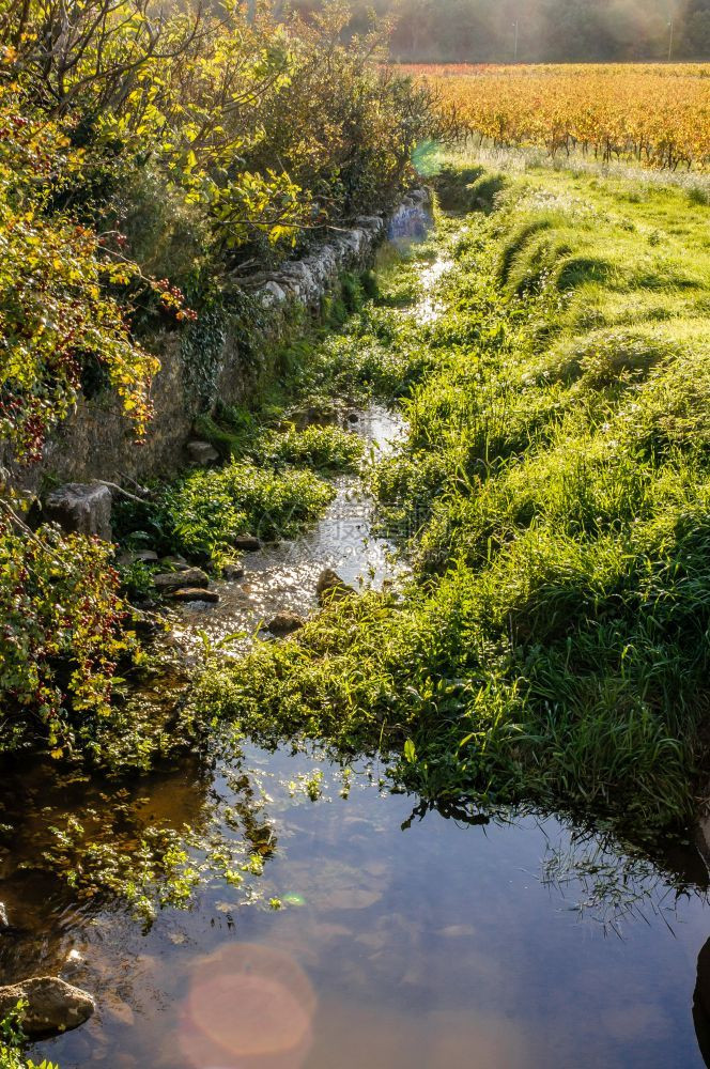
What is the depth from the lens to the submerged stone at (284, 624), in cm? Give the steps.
Opposite edges: (266, 631), (301, 616)
Real size parallel to the image plane ≈ 26.4 cm
Apparent size = √((301 − 266)² + (631 − 616)²) = 38 px
Focal length ≈ 960 px
Distance from the camera = focal length × real size / apparent size = 960 × 26.4 / 38 = 666.9 cm
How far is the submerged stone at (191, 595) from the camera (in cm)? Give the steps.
Opposite edges: (170, 594), (219, 596)
Real size parallel to the image plane ≈ 35.3 cm
Apparent size = √((219 − 170)² + (596 − 594)²) = 49 px
Distance from the camera = focal length × real size / apparent size = 960 × 35.3 / 49 = 691.6 cm
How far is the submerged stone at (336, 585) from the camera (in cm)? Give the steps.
Opposite edges: (321, 572), (347, 596)
Real size parallel to the image plane ≈ 26.5 cm
Apparent size = √((347 − 321)² + (596 − 572)²) = 35 px
Distance from the camera = focal length × real size / apparent size = 960 × 26.5 / 35 = 726.9 cm
